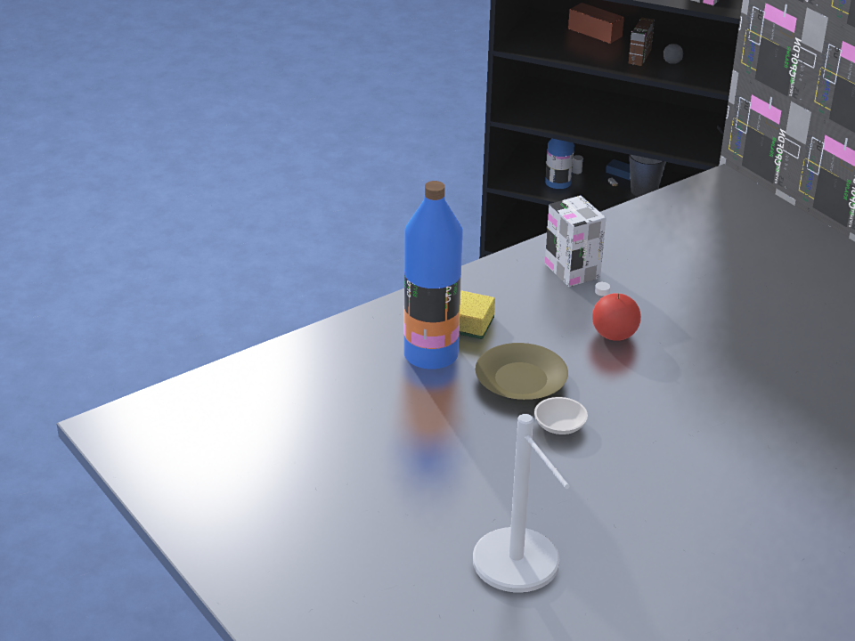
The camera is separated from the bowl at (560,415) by 8.0 feet.
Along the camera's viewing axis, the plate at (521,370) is 8.3 feet out.
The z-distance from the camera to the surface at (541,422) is 7.9 feet.
